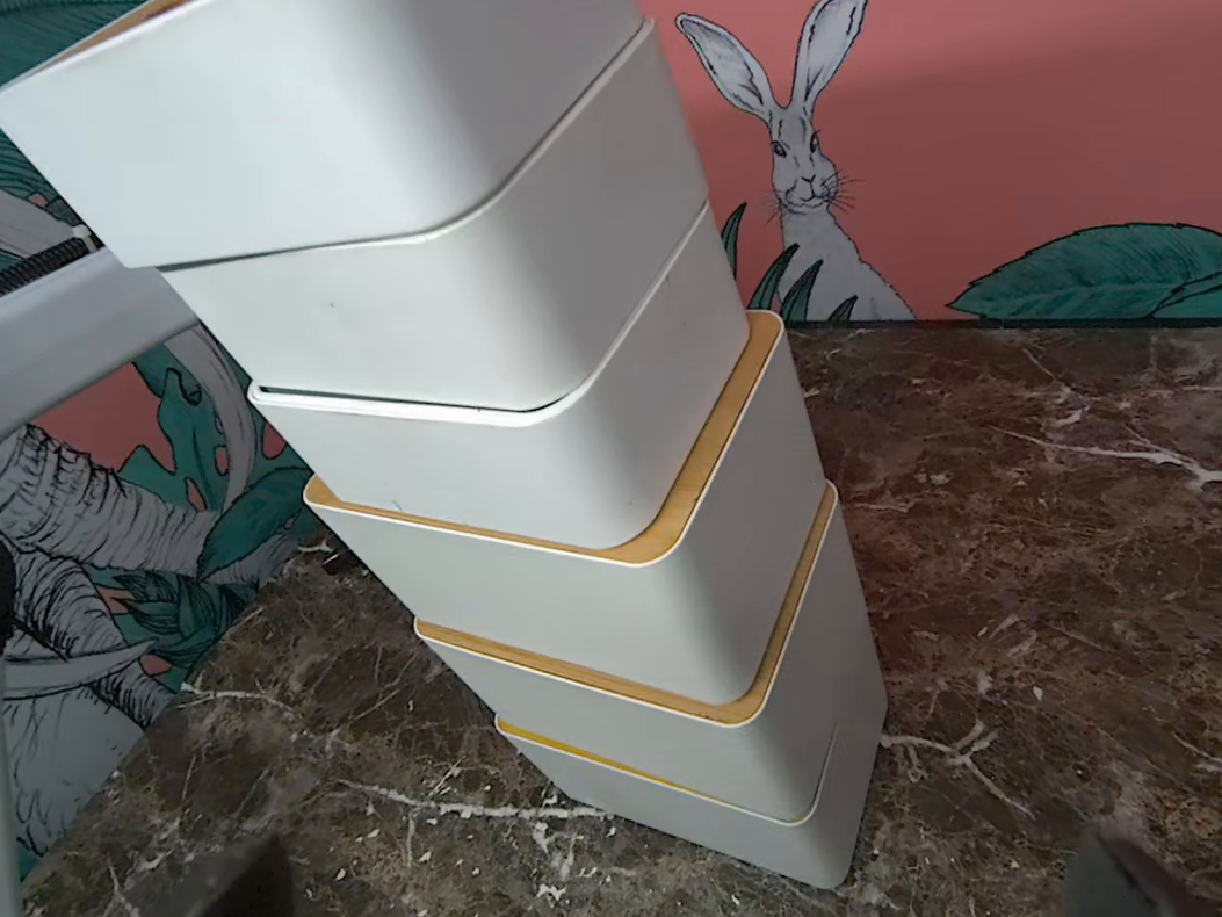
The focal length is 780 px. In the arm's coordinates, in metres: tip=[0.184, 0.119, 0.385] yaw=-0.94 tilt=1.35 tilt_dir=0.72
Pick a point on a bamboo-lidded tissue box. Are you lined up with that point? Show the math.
Bamboo-lidded tissue box: at (344, 80)
Going straight down, the gripper lands: below the picture
Gap right in the picture ~ -0.056 m
Gap up in the picture ~ 0.139 m
Picture right, in the arm's axes = (cos(yaw), sin(yaw)) = (cos(-0.94), sin(-0.94)) = (0.590, -0.808)
Picture up, in the arm's axes = (-sin(yaw), cos(yaw)) = (0.808, 0.590)
Move = gap right * picture right + gap up * picture up = -0.056 * (0.590, -0.808) + 0.139 * (0.808, 0.590) = (0.079, 0.127) m
New position = tip + move = (0.184, 0.119) + (0.079, 0.127) = (0.263, 0.246) m
Length of the move = sqrt(0.079**2 + 0.127**2) = 0.150 m
Lined up (within 0.02 m)? 0.150 >= 0.02, so no
